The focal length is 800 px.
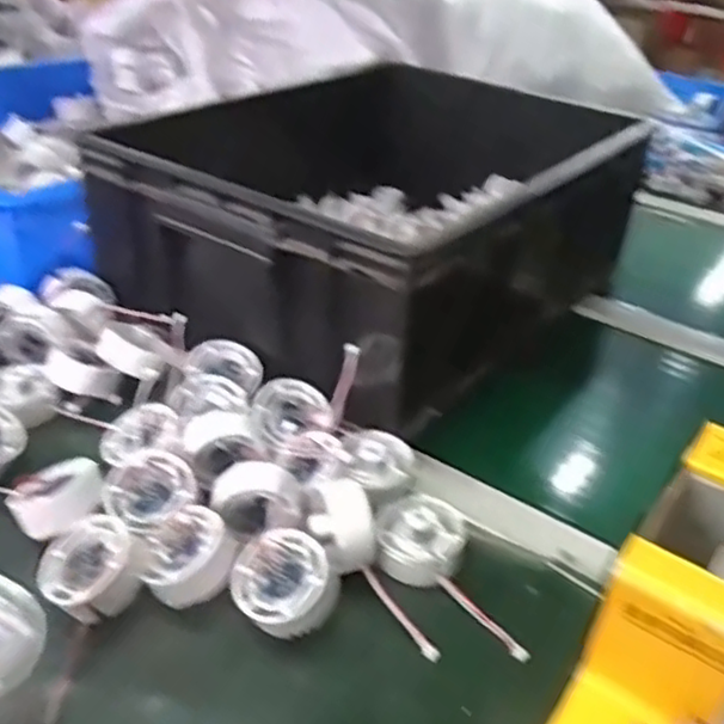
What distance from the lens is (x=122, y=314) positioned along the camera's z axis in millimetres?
694

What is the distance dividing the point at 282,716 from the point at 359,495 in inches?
5.24

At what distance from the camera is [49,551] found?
469mm

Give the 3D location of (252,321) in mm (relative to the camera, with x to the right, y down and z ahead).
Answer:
(-87, -32, 634)

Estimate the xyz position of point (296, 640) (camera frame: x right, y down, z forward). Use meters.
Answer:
(-0.037, 0.158, 0.455)

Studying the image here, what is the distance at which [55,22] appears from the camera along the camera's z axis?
1268 millimetres

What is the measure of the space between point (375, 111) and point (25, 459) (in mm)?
541

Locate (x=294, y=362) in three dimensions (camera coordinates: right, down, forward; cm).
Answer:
(-5.2, 0.0, 61.6)

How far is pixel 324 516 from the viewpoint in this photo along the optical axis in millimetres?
491

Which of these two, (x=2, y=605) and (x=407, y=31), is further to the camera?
(x=407, y=31)

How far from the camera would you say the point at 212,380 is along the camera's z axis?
587 millimetres

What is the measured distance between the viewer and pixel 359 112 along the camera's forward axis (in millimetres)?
900

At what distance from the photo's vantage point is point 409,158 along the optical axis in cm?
97.5

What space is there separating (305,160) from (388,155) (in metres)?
0.12

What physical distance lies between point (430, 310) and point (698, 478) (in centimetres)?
23.4

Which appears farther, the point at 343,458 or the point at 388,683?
the point at 343,458

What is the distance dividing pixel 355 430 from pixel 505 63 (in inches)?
28.42

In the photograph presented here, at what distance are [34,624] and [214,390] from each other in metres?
0.26

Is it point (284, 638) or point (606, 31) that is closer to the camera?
point (284, 638)

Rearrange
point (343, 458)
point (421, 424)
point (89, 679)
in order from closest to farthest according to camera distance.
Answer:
1. point (89, 679)
2. point (343, 458)
3. point (421, 424)

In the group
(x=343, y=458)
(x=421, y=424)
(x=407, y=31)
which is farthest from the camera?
(x=407, y=31)

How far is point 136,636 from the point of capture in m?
0.45

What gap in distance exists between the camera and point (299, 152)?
0.88 m
